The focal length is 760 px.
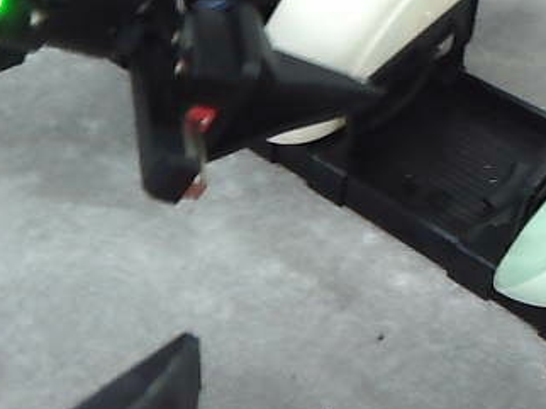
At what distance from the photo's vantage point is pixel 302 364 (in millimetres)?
351

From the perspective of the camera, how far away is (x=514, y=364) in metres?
0.339

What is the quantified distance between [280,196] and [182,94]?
15.2 centimetres

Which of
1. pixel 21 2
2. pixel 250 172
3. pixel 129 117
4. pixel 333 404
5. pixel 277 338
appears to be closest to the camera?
pixel 21 2

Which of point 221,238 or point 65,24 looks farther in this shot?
point 221,238

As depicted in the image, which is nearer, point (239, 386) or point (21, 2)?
point (21, 2)

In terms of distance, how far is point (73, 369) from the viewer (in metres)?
0.361

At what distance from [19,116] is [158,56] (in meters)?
0.218

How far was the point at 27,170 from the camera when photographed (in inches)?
17.34

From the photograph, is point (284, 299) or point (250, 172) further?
point (250, 172)

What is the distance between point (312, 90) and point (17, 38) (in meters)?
0.103

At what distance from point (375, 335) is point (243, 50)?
15.6 centimetres

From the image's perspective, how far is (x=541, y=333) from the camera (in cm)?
34.5

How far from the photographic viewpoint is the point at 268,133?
300mm

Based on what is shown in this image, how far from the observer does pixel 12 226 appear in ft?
1.363

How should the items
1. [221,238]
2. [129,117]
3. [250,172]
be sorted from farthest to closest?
[129,117], [250,172], [221,238]

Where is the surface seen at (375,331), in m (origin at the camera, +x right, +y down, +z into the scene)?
(0.048, 0.059, 0.357)

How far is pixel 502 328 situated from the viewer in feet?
1.152

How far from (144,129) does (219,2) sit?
5.5 centimetres

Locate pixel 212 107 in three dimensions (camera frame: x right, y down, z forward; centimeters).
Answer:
(-2.1, -3.4, 27.4)

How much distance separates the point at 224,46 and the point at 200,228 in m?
0.151

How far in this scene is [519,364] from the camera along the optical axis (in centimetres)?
33.9

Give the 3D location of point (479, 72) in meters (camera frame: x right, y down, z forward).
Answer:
(0.127, -0.082, 0.461)
